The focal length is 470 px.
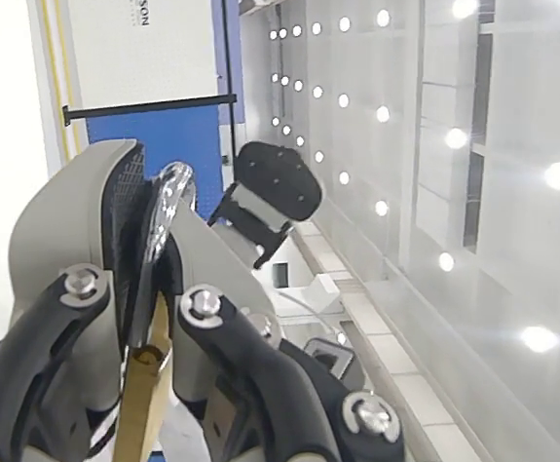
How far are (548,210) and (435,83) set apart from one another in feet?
9.492

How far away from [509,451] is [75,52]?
938.8cm

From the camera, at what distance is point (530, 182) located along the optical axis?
26.361 feet

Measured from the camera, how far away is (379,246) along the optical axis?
10.732 meters

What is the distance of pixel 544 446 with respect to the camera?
850.5 centimetres

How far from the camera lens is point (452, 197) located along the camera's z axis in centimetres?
920.5

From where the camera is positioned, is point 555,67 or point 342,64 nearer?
point 555,67

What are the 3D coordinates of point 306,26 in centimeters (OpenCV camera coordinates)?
(65.7, -473.3, 1093.7)

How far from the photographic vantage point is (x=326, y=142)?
1148.1cm

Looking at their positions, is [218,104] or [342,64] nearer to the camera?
[218,104]

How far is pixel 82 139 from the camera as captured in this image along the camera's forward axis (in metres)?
3.131

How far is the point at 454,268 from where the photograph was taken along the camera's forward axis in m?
9.560

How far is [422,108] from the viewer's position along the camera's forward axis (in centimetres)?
945.9

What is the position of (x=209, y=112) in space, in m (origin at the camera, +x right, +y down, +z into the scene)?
(-0.450, -0.789, 3.072)

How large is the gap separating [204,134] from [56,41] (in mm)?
1212

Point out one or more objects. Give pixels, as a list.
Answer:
- silver shackle (167,213)

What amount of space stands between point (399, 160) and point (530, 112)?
2508 millimetres
